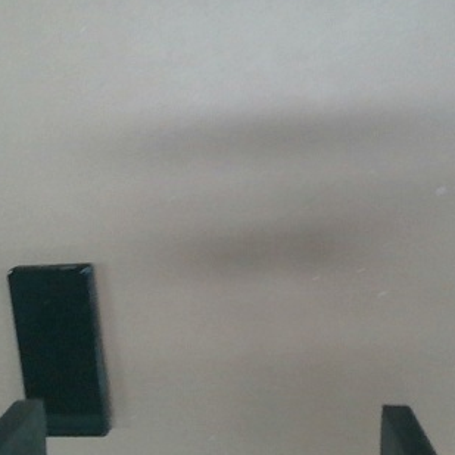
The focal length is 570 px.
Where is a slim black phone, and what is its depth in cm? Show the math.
Pixel: (55, 307)
Edge pixels: (19, 355), (101, 345)
Span in the image = sqrt((101 - 19)^2 + (355 - 345)^2) = 83 px
Real span: about 7.4 cm
Depth = focal length * real span / span in the image = 570 * 7.4 / 83 = 50.8 cm
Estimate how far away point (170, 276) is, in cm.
48.2
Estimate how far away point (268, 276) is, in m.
0.479
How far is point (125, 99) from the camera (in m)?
0.450
